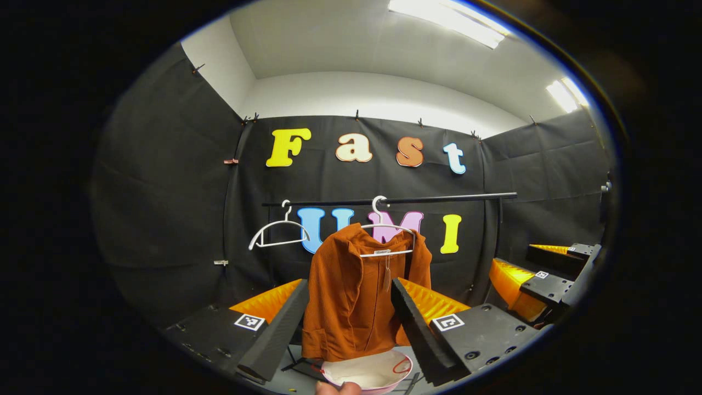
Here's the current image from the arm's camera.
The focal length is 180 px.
The scene depth at the black rail at 395,201 is 20 in.
Looking at the spot at pixel 374,88 and the spot at pixel 377,163, what sits nearer the lens is the spot at pixel 377,163.
The real-world distance between the spot at pixel 377,163 and the spot at pixel 462,110 is approximately 72 in.
